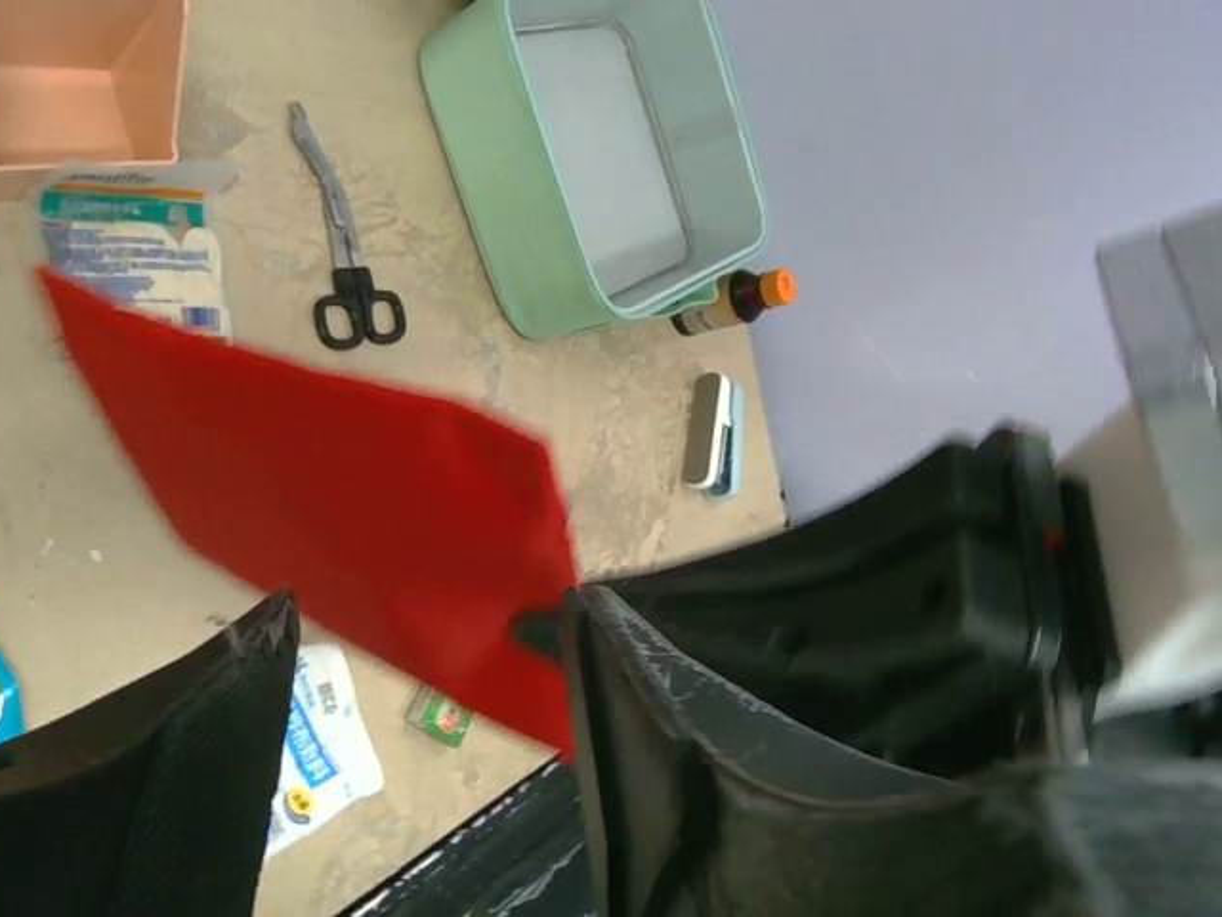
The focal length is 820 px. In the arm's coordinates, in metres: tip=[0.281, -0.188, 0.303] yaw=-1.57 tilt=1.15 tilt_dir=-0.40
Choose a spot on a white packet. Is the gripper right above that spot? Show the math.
White packet: at (125, 218)
Spot straight below the gripper: (37, 601)
Offset right in the image ≈ 0.020 m
Offset up in the image ≈ 0.184 m
Image right, in the arm's axes = (cos(yaw), sin(yaw)) = (cos(-1.57), sin(-1.57)) = (0.001, -1.000)
Image up, in the arm's axes = (-sin(yaw), cos(yaw)) = (1.000, 0.001)
Move = offset right · image right + offset up · image up = 0.020 · (0.001, -1.000) + 0.184 · (1.000, 0.001) = (0.184, -0.020) m
Target = tip + move = (0.281, -0.188) + (0.184, -0.020) = (0.465, -0.208) m
Distance to move = √(0.184² + (-0.020)²) = 0.185 m
Lined up (within 0.02 m)? 0.185 ≥ 0.02, so no
